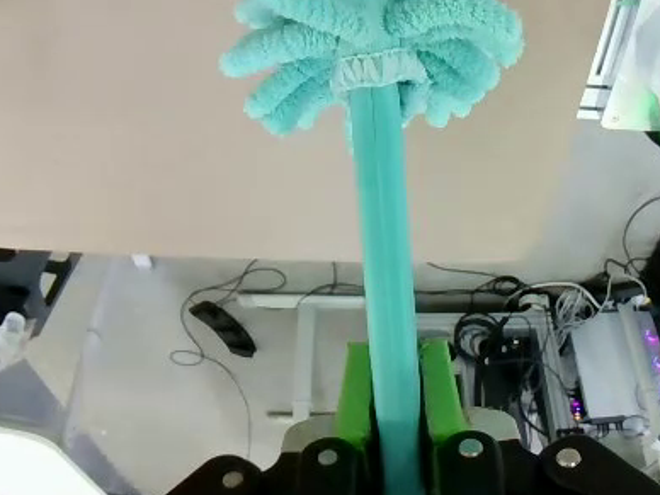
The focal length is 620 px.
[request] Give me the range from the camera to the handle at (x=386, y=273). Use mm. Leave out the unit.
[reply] 115
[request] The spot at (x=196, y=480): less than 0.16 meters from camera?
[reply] yes
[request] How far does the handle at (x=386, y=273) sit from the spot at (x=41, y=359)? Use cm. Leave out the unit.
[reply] 297.2
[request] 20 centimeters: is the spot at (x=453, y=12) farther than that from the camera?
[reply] no
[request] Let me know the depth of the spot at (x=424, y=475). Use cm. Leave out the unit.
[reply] 11.9
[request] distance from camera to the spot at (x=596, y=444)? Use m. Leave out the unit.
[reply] 0.100
